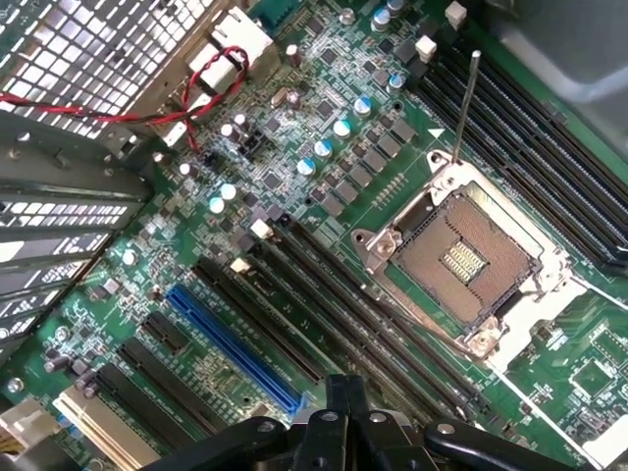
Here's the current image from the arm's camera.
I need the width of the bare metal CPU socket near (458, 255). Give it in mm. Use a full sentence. The width of the bare metal CPU socket near (458, 255) is 58 mm.
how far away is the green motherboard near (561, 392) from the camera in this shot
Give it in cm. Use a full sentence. Seen from the camera, the green motherboard near (561, 392) lies at a depth of 20.2 cm.
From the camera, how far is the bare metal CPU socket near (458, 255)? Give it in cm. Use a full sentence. The range from the camera to the bare metal CPU socket near (458, 255) is 20.0 cm.
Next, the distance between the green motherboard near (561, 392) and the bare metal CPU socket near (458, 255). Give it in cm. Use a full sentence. Taking depth into account, the green motherboard near (561, 392) and the bare metal CPU socket near (458, 255) are 9.2 cm apart.
